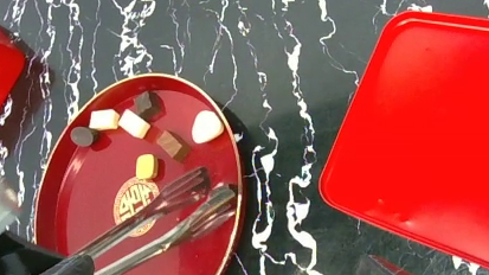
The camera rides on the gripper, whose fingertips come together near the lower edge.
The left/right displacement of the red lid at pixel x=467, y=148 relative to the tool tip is 19 centimeters to the right.
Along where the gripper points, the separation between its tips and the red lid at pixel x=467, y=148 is 19 centimeters.
